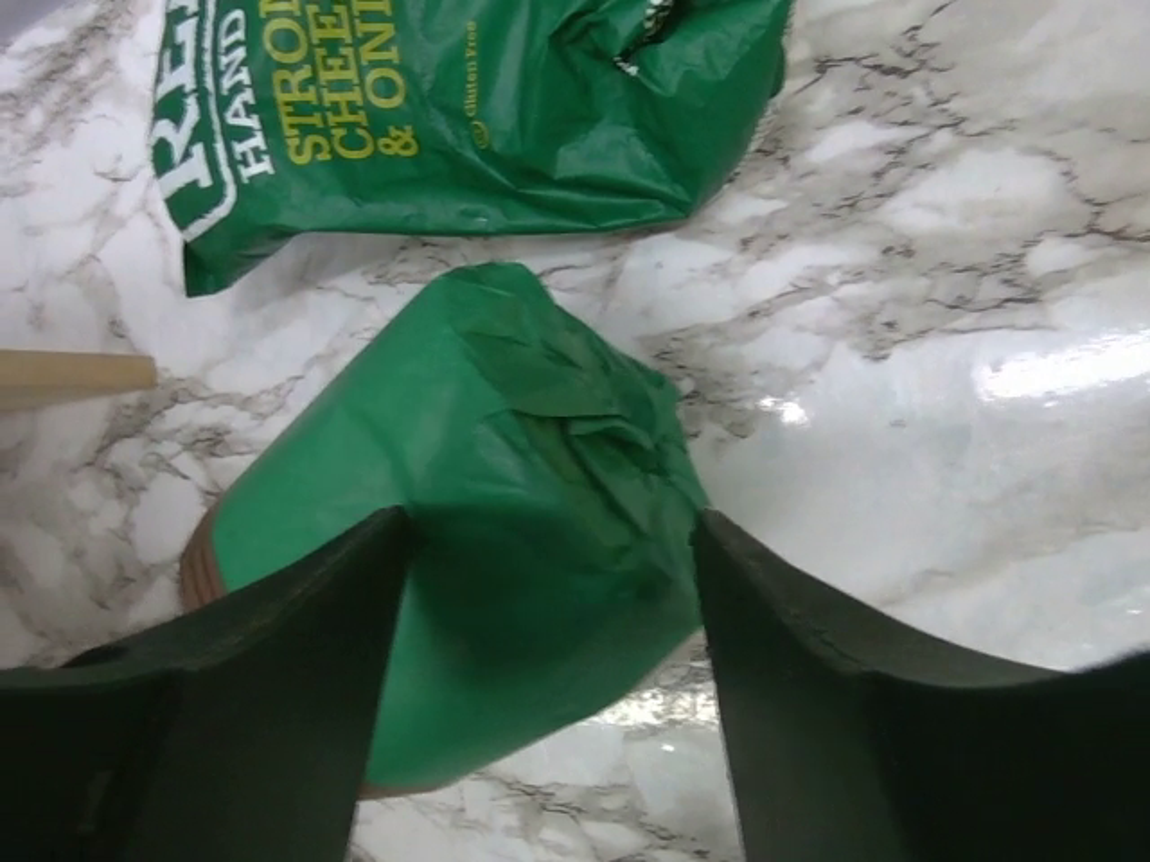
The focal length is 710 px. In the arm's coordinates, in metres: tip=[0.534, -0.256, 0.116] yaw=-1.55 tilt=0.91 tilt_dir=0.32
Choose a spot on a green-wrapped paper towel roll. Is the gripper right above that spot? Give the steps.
Green-wrapped paper towel roll: pixel (513, 431)
Where the gripper would land: (549, 528)
Error right in the image ≈ -0.003 m
Error up in the image ≈ 0.021 m
Image right, in the arm's axes = (cos(yaw), sin(yaw)) = (cos(-1.55), sin(-1.55)) = (0.021, -1.000)
Image up, in the arm's axes = (-sin(yaw), cos(yaw)) = (1.000, 0.021)
Move = error right * image right + error up * image up = -0.003 * (0.021, -1.000) + 0.021 * (1.000, 0.021) = (0.021, 0.003) m
New position = tip + move = (0.534, -0.256) + (0.021, 0.003) = (0.555, -0.253) m
Length of the move = sqrt(0.021^2 + 0.003^2) = 0.021 m
Lined up (within 0.02 m)? 0.021 >= 0.02, so no
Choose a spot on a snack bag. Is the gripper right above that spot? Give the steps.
Snack bag: pixel (468, 108)
Where the gripper would land: (549, 528)
Error right in the image ≈ -0.047 m
Error up in the image ≈ 0.117 m
Image right, in the arm's axes = (cos(yaw), sin(yaw)) = (cos(-1.55), sin(-1.55)) = (0.021, -1.000)
Image up, in the arm's axes = (-sin(yaw), cos(yaw)) = (1.000, 0.021)
Move = error right * image right + error up * image up = -0.047 * (0.021, -1.000) + 0.117 * (1.000, 0.021) = (0.116, 0.049) m
New position = tip + move = (0.534, -0.256) + (0.116, 0.049) = (0.650, -0.207) m
Length of the move = sqrt(0.116^2 + 0.049^2) = 0.126 m
Lined up (within 0.02 m)? 0.126 >= 0.02, so no
